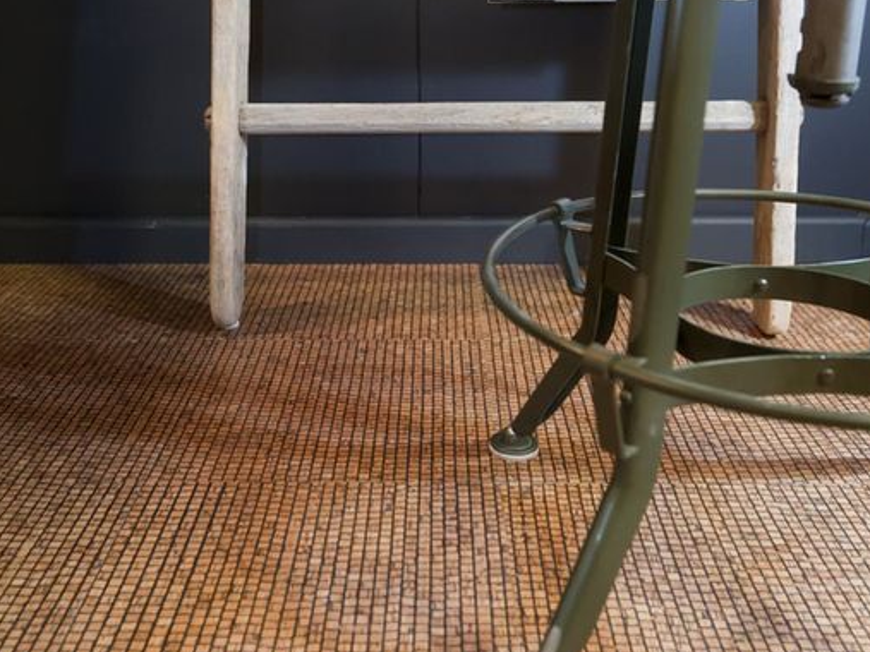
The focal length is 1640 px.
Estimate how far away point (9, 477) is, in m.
1.161
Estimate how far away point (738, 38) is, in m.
1.534
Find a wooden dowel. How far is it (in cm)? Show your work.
Location: (467, 115)
Endpoints: (241, 120), (761, 115)
Span in pixels = √((761 − 241)² + (120 − 115)²) = 520 px
Real span ≈ 43.8 cm
Depth = focal length × real span ÷ span in pixels = 1640 × 43.8 ÷ 520 = 138.1 cm
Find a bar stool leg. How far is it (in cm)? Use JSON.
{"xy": [661, 215], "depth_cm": 89.2}
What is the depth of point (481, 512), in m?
1.119
